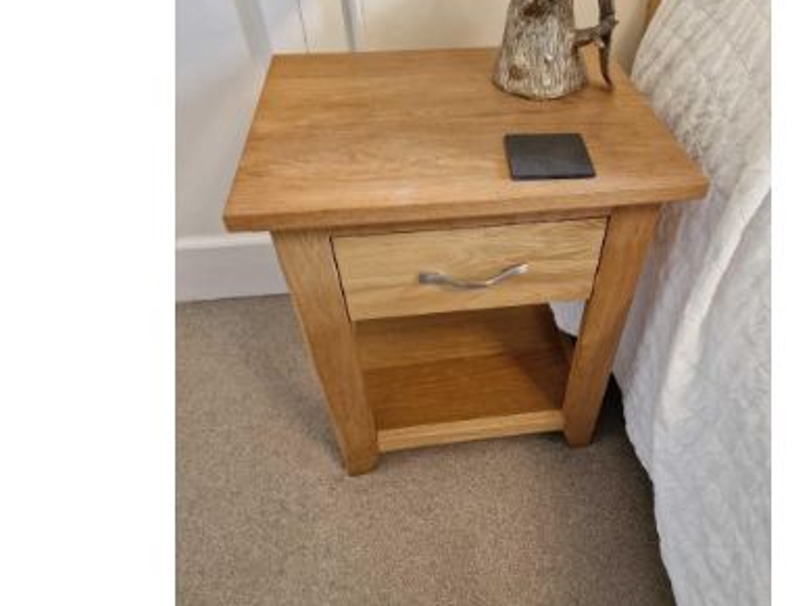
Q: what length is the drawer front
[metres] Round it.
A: 0.31
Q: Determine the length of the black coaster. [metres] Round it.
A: 0.09
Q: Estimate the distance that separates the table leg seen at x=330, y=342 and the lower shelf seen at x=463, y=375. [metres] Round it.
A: 0.36
